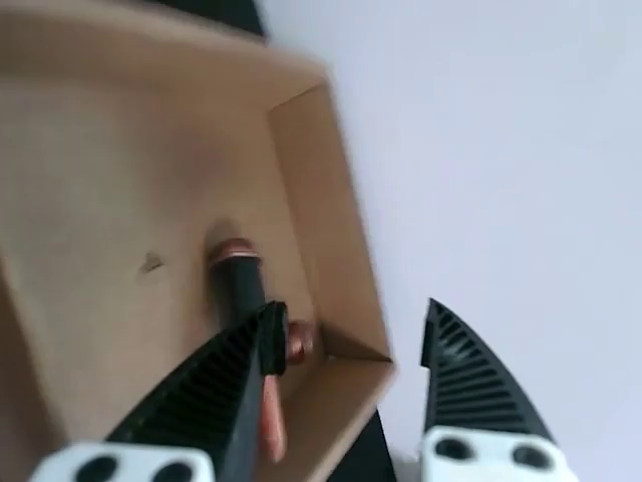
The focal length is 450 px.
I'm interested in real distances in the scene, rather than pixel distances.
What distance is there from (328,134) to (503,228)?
0.104 meters

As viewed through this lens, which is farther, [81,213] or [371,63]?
[371,63]

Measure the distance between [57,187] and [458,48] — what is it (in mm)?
182

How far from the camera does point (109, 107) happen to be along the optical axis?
184mm

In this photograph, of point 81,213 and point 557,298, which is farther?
point 557,298

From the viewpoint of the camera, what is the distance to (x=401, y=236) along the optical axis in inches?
10.36

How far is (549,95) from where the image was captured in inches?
8.16

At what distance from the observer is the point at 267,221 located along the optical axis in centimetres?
25.7

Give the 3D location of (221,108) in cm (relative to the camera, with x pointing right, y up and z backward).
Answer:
(-5.1, 6.5, -23.9)

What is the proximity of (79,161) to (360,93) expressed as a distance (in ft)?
0.469

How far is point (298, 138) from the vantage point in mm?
259

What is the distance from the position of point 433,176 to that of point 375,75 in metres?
0.061

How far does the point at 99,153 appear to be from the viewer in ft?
0.580

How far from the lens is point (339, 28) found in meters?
0.239

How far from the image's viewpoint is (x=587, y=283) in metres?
0.226

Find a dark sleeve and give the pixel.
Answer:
[241, 287]

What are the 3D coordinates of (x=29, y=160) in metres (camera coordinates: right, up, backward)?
(-0.097, 0.025, -0.154)
